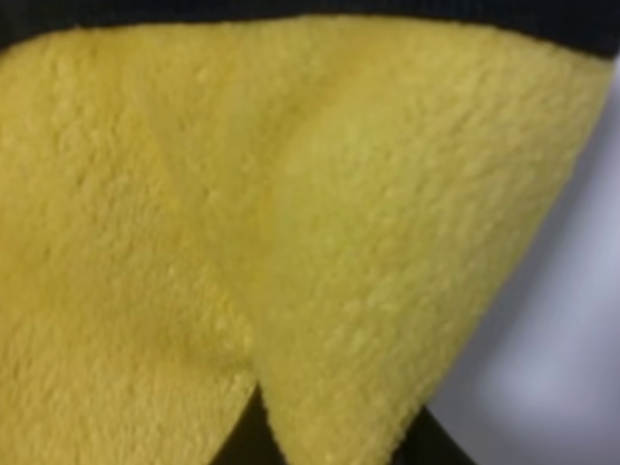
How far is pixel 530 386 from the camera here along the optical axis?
0.135 metres

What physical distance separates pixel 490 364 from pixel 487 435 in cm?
1.5

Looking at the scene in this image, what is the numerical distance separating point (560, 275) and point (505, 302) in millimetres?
11

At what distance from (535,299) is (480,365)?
0.055 feet

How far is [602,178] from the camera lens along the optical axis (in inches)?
4.93

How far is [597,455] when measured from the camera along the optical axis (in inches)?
5.45

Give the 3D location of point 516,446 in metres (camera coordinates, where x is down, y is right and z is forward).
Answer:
(0.043, 0.042, 0.138)

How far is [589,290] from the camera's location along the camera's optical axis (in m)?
0.130

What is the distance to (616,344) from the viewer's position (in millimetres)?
133

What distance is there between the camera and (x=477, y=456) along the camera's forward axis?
138mm

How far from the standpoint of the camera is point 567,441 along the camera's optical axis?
0.452 feet

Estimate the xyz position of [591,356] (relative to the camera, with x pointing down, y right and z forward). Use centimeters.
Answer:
(2.4, 5.5, 13.3)

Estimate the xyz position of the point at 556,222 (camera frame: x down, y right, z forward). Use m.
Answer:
(-0.002, 0.046, 0.128)

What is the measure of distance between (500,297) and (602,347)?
0.073ft

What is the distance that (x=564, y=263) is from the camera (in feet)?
0.424

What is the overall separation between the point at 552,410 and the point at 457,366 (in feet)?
0.069

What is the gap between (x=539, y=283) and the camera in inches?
5.14
